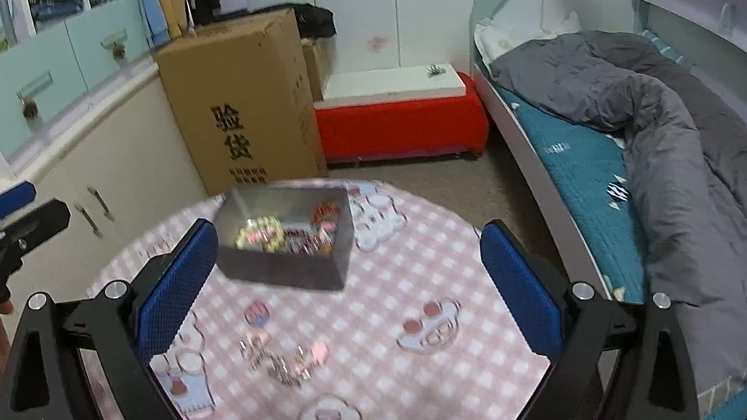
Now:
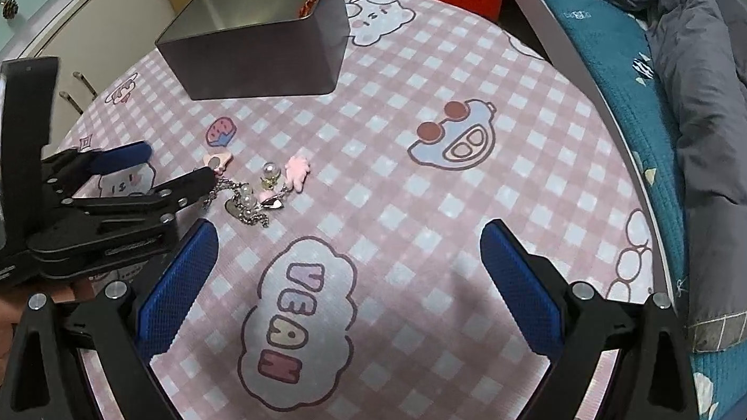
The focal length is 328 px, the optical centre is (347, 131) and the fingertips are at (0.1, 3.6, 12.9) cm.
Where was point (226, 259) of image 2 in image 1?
[271, 407]
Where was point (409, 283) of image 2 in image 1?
out of view
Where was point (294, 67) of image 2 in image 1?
[312, 269]
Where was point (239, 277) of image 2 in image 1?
[282, 418]
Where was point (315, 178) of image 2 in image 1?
[332, 357]
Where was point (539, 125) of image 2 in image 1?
[491, 315]
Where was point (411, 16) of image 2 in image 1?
[403, 221]
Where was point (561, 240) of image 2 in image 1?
[498, 393]
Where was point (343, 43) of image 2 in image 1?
[349, 246]
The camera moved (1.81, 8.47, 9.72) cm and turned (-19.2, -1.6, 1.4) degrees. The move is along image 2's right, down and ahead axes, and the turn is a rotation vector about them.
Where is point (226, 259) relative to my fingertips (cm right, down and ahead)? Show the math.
In image 1: (271, 407)
Lens distortion: too large to triangulate
Estimated depth ≈ 17.6 cm
Right of the camera ≈ -7.3 cm
Down from the camera ≈ 7.7 cm
Offset = (right, down, depth) − fingertips = (-7.3, 7.7, 17.6) − (0.1, 3.6, 12.9) = (-7.4, 4.1, 4.7) cm
Between the fingers? no
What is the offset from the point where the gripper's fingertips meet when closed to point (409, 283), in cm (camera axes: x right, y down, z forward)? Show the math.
In image 1: out of view, so can't triangulate
Estimated depth ≈ 15.1 cm
Right of the camera ≈ 3.1 cm
Down from the camera ≈ 7.7 cm
Offset = (right, down, depth) − fingertips = (3.1, 7.7, 15.1) − (0.1, 3.6, 12.9) = (3.0, 4.1, 2.2) cm
Between the fingers? no
